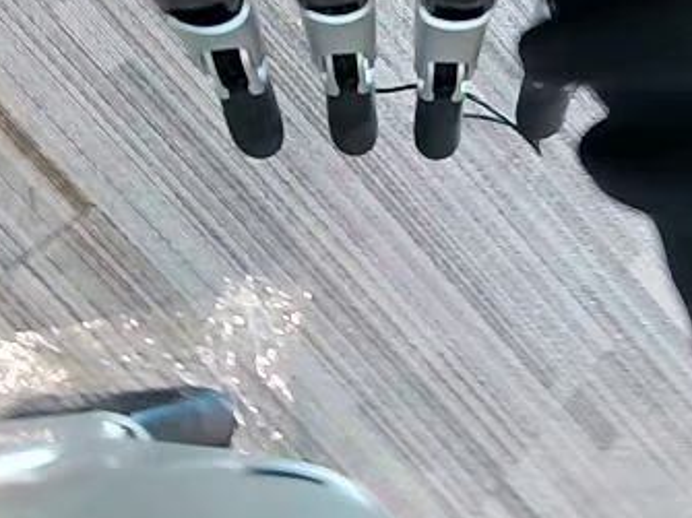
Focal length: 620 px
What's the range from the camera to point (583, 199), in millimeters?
627 millimeters
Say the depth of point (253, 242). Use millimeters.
579 millimeters
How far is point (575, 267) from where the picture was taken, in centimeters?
62.4 centimeters
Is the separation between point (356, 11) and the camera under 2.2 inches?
No
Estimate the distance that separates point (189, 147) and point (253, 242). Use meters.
0.104 meters
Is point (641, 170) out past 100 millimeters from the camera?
No
